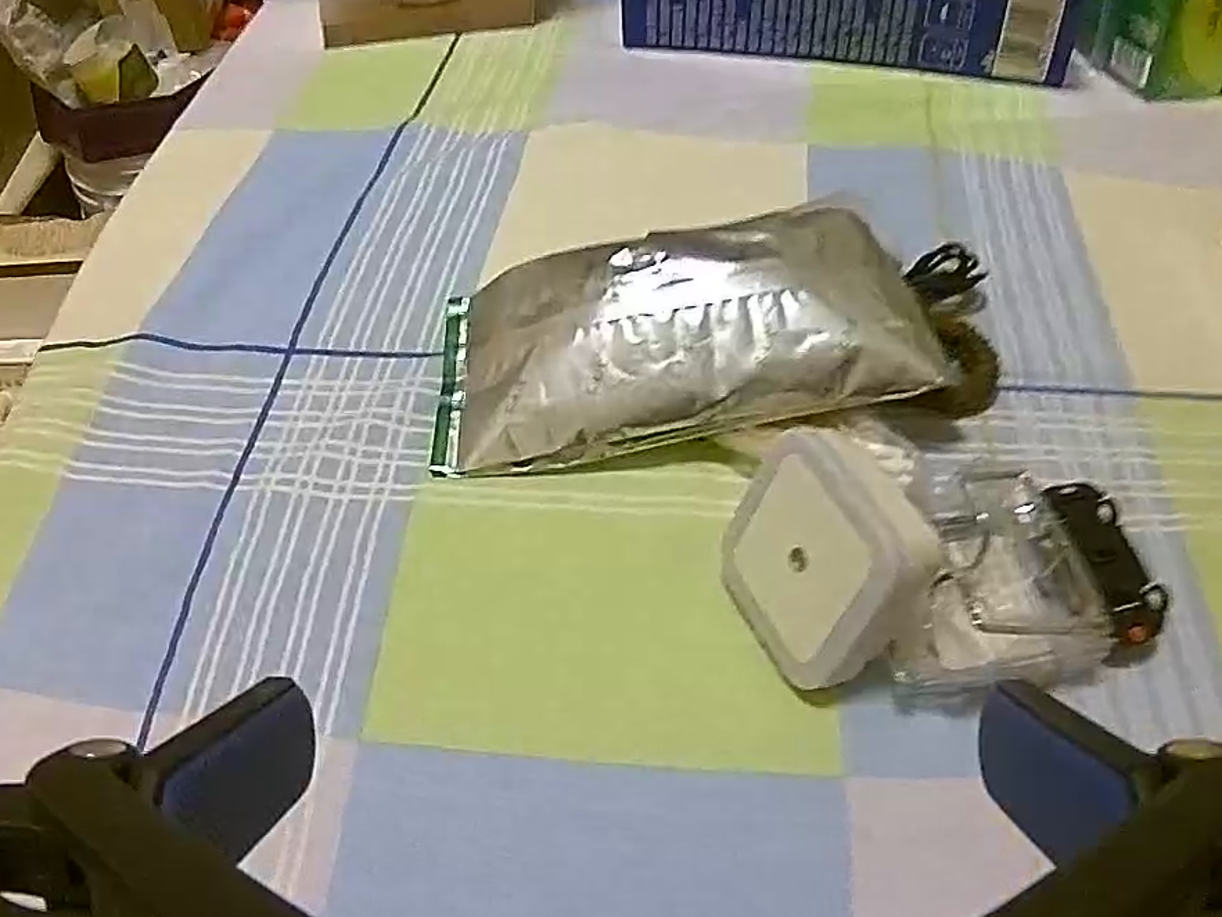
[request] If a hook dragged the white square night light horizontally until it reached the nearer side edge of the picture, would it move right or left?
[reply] right
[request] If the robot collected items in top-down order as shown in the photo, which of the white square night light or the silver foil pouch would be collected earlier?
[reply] the silver foil pouch
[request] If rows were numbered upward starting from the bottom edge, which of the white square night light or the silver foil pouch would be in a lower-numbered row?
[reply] the white square night light
